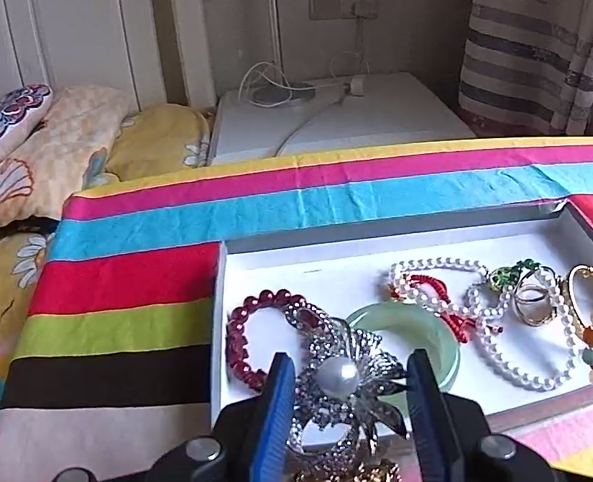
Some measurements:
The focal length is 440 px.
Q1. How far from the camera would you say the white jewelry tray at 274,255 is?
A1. ~13.2 inches.

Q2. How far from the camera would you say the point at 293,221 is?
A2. ~15.3 inches.

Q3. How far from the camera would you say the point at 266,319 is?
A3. ~11.8 inches.

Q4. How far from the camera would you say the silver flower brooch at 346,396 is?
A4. ~4.5 inches.

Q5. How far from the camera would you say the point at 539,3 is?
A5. ~27.7 inches.

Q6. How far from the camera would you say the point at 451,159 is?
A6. ~17.9 inches.

